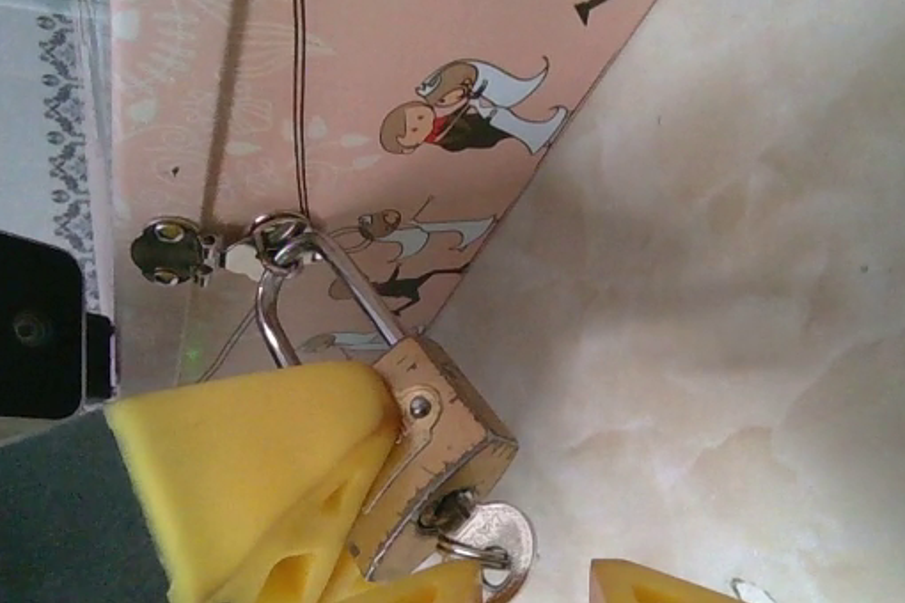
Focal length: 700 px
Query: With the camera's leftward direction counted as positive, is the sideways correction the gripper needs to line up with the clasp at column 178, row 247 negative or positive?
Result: Positive.
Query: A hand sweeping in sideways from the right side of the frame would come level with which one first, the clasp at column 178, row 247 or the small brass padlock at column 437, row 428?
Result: The small brass padlock.
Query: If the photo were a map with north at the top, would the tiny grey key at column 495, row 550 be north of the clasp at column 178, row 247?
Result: No.
